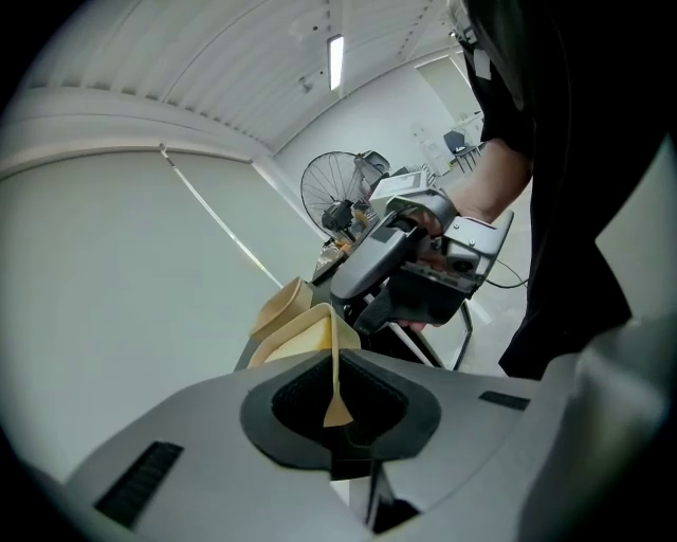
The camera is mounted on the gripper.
Input: Determine whether the spot at (272, 146) is positioned at a distance of less than 2 metres from the camera. Format: JSON
Output: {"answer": false}
Input: Determine whether the spot at (248, 184) is positioned at a distance of less than 0.9 metres from the camera. Format: JSON
Output: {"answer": false}
Input: Determine whether the spot at (290, 206) is positioned at a distance of less than 1.3 metres from the camera. Format: JSON
Output: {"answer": false}
Input: Determine whether the spot at (421, 303) is positioned at a distance of less than 0.1 metres from the camera. Format: JSON
Output: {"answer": false}
Input: Determine whether the spot at (307, 255) is positioned at a distance of less than 4 metres from the camera. Format: JSON
Output: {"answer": true}
Input: Determine whether the spot at (428, 151) is positioned at a distance of less than 1.9 metres from the camera. Format: JSON
Output: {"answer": false}
Input: From the camera, how far is the spot at (269, 273)? Answer in m. Format: JSON
Output: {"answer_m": 1.26}
